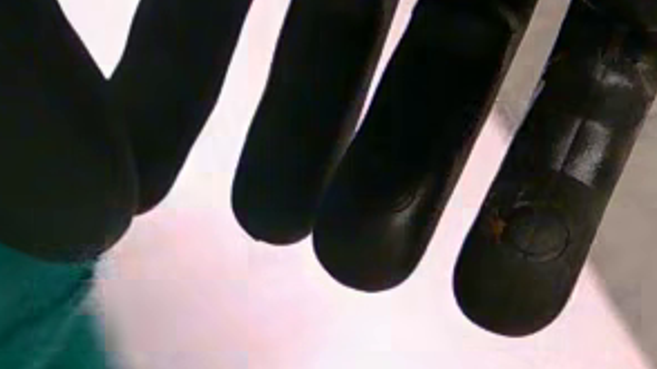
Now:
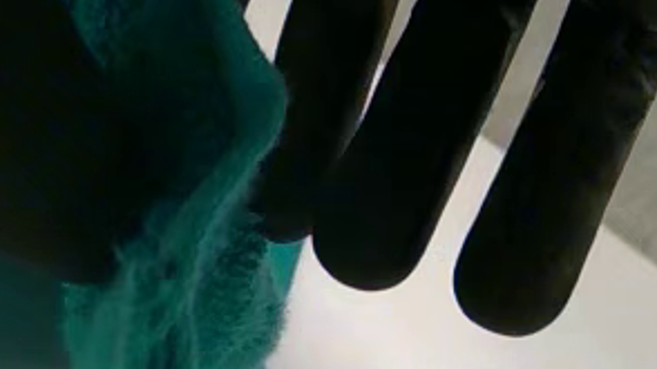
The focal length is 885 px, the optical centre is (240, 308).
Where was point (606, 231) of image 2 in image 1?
out of view
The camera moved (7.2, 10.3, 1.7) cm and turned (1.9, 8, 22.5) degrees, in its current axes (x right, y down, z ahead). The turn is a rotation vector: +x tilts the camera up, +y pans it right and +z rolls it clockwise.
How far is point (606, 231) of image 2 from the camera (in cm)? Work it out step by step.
In image 1: out of view, so can't triangulate
Depth by eye ≈ 64.9 cm
